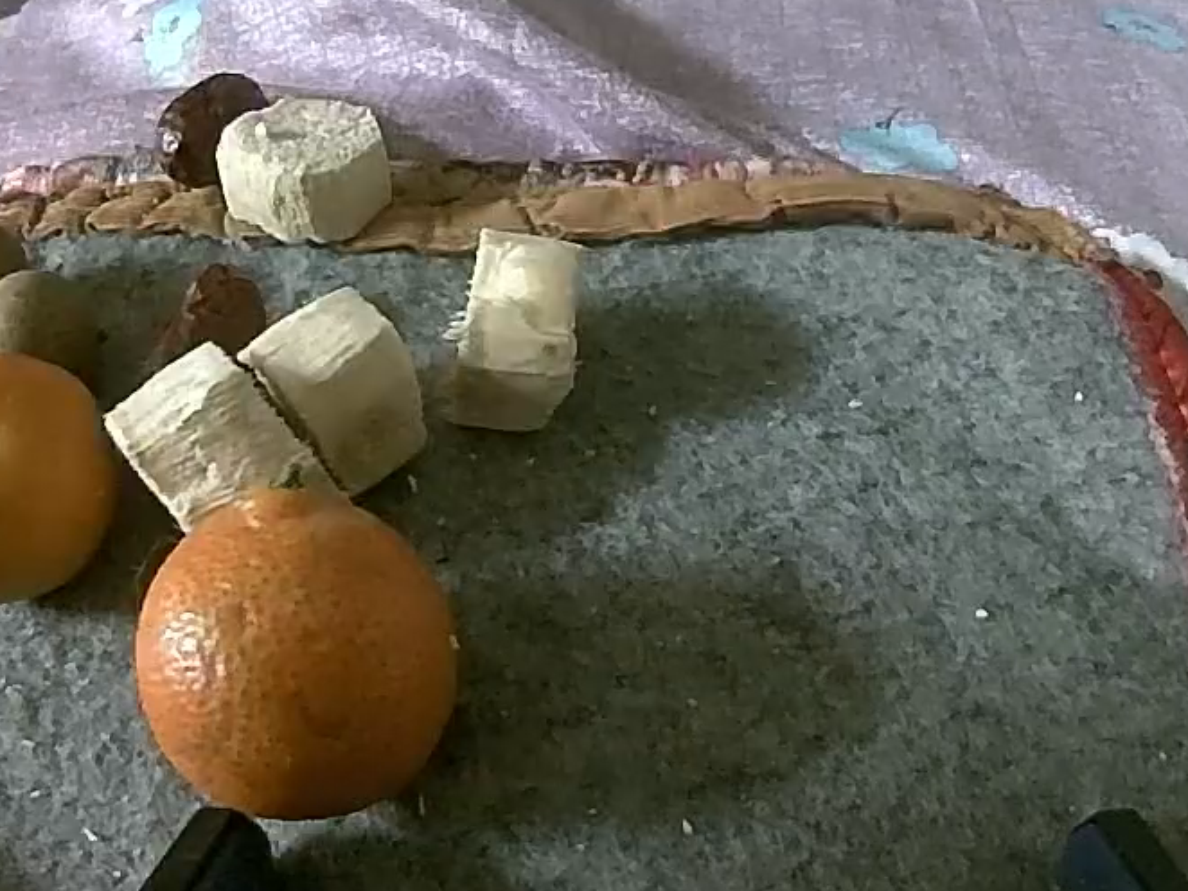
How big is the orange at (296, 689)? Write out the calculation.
Real size ≈ 3.2 cm
Opposite edges: (296, 491), (296, 818)
Apparent size = 818 - 491 = 327 px
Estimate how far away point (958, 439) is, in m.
0.149
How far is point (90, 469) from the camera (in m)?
0.128
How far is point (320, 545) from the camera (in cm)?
10.3
